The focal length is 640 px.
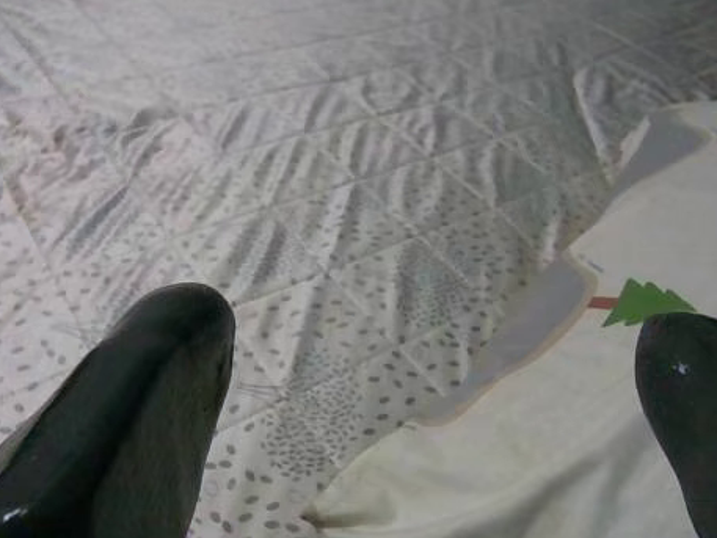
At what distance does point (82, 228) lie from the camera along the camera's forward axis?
566mm

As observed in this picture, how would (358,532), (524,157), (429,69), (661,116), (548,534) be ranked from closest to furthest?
(548,534) → (358,532) → (661,116) → (524,157) → (429,69)

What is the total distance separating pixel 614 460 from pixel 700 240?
164 millimetres

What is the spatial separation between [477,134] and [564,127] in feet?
0.366

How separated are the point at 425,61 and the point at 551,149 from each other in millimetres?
221

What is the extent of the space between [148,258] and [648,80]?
68.1cm

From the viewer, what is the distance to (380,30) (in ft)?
2.908

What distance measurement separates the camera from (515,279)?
55.5 cm

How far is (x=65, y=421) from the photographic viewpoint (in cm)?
6.6

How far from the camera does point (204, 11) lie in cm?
89.1

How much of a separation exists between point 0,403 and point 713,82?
89.7 centimetres

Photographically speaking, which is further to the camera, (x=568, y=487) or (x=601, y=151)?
(x=601, y=151)

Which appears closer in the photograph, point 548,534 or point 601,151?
point 548,534

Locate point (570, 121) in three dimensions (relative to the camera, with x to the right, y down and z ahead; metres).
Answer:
(0.253, -0.176, 0.753)

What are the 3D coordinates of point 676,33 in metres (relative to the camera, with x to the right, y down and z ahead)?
(0.482, -0.356, 0.946)

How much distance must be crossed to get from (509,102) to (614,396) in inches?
21.31

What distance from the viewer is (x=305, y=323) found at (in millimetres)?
502

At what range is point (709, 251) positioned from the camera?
363mm

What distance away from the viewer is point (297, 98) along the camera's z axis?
2.433 ft

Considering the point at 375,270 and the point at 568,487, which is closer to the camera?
the point at 568,487

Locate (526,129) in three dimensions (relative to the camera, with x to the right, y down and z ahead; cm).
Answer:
(19.5, -16.1, 73.3)

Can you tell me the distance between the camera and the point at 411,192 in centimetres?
63.1

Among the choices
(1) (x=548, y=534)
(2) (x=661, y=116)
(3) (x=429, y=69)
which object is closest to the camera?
(1) (x=548, y=534)
